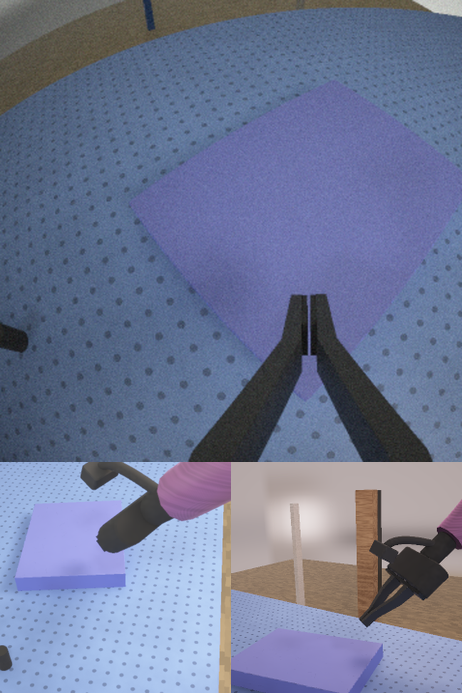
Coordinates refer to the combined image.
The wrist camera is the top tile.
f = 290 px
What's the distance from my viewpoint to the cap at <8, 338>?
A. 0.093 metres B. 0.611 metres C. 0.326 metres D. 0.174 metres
D
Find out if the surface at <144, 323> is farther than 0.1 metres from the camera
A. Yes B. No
A
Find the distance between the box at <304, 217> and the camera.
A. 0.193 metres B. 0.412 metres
A
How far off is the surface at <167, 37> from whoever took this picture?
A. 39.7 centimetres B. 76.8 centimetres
A
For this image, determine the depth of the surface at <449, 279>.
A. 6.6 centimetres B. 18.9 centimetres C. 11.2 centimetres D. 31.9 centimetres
B
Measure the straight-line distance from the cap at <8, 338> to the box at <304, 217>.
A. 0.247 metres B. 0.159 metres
A
